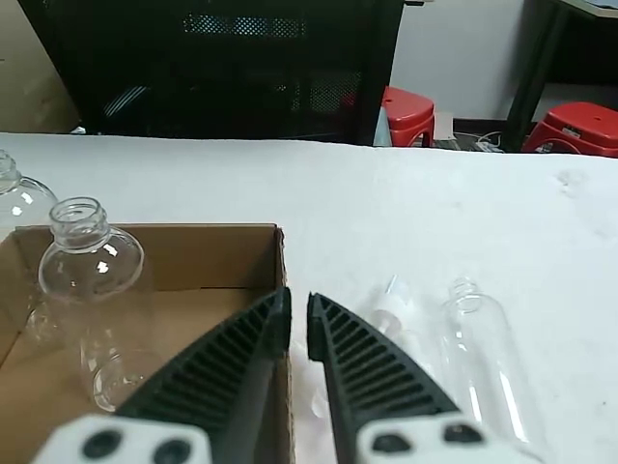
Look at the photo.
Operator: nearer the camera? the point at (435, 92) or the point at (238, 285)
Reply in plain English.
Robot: The point at (238, 285) is nearer the lens.
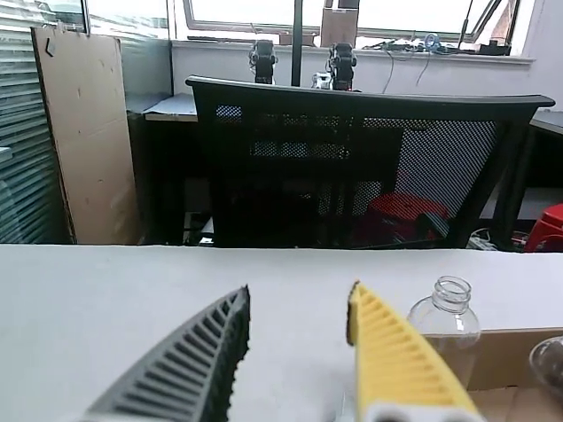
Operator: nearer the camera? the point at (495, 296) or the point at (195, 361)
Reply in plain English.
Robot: The point at (195, 361) is nearer the lens.
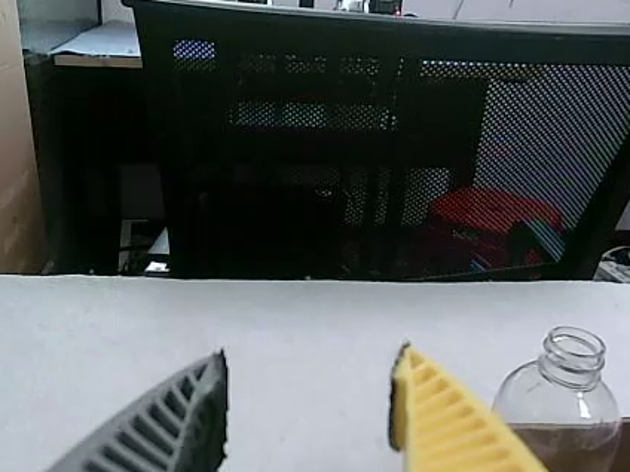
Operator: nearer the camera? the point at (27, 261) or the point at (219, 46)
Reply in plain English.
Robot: The point at (219, 46) is nearer the lens.
